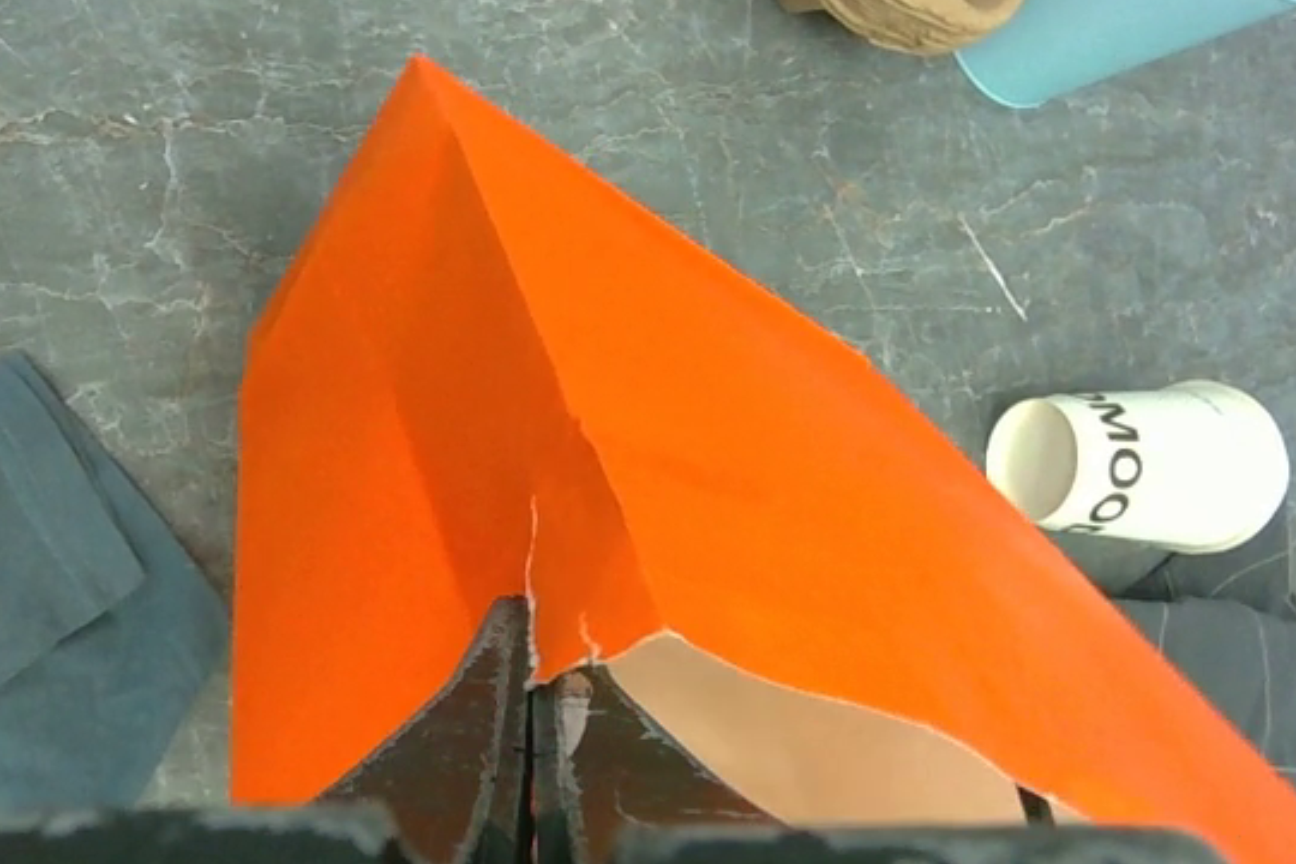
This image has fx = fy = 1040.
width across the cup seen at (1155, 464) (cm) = 7.0
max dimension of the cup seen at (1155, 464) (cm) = 13.9
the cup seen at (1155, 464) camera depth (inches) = 18.9
